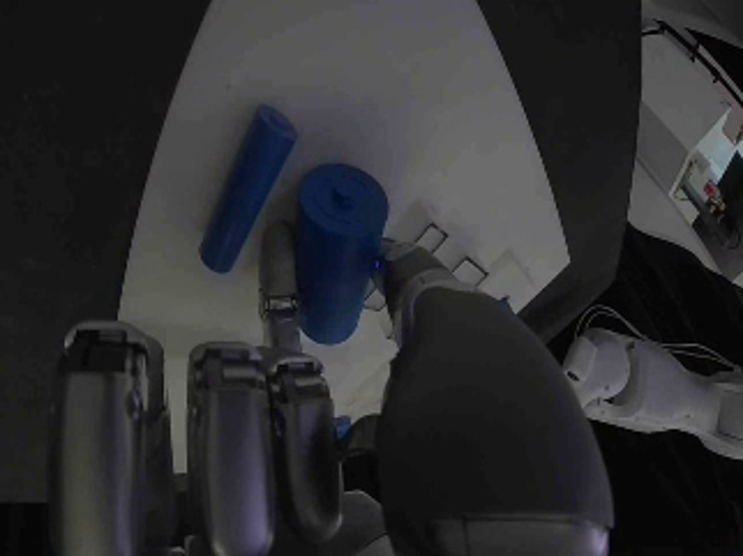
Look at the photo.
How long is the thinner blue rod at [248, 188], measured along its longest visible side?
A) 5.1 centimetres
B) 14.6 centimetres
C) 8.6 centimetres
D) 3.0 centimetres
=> A
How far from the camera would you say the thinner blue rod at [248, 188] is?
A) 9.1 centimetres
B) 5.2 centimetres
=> A
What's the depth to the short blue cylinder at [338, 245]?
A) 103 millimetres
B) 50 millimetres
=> A
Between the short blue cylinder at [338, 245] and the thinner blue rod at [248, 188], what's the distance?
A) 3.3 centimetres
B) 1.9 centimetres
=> A
